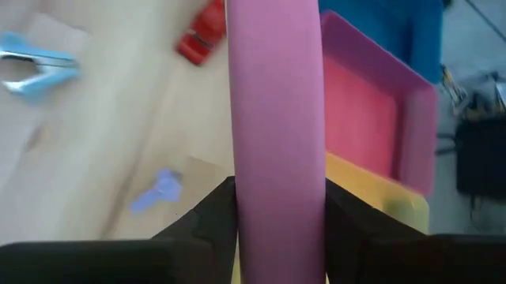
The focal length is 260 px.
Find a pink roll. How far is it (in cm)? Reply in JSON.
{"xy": [274, 36], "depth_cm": 8.3}
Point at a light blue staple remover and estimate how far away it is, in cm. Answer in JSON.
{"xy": [57, 64], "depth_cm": 23.2}
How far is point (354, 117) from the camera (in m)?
0.418
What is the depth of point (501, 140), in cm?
180.9
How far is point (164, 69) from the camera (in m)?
0.289
